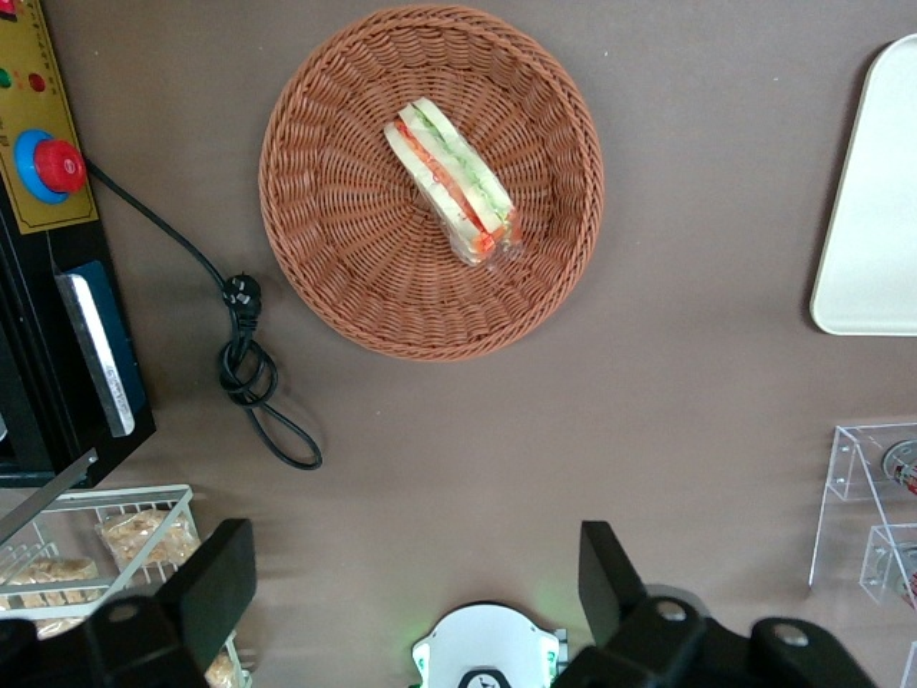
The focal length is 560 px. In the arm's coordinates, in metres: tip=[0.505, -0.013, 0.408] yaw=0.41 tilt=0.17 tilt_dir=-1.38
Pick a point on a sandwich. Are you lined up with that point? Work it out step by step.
Sandwich: pixel (452, 178)
Spot straight below the gripper: (461, 273)
Gap right in the image ≈ -0.003 m
Gap up in the image ≈ 0.090 m
Image right, in the arm's axes = (cos(yaw), sin(yaw)) = (cos(0.41), sin(0.41)) = (0.917, 0.399)
Image up, in the arm's axes = (-sin(yaw), cos(yaw)) = (-0.399, 0.917)
Move = gap right · image right + gap up · image up = -0.003 · (0.917, 0.399) + 0.090 · (-0.399, 0.917) = (-0.039, 0.081) m
Target = tip + move = (0.505, -0.013) + (-0.039, 0.081) = (0.466, 0.068) m
Length of the move = √((-0.039)² + 0.081²) = 0.090 m
Lined up (within 0.02 m)? 0.090 ≥ 0.02, so no
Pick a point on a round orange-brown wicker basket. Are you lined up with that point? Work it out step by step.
Round orange-brown wicker basket: pixel (346, 287)
Spot straight below the gripper: (461, 273)
Gap right in the image ≈ -0.110 m
Gap up in the image ≈ -0.010 m
Image right, in the arm's axes = (cos(yaw), sin(yaw)) = (cos(0.41), sin(0.41)) = (0.917, 0.399)
Image up, in the arm's axes = (-sin(yaw), cos(yaw)) = (-0.399, 0.917)
Move = gap right · image right + gap up · image up = -0.110 · (0.917, 0.399) + (-0.010) · (-0.399, 0.917) = (-0.097, -0.053) m
Target = tip + move = (0.505, -0.013) + (-0.097, -0.053) = (0.408, -0.066) m
Length of the move = √((-0.097)² + (-0.053)²) = 0.111 m
Lined up (within 0.02 m)? 0.111 ≥ 0.02, so no
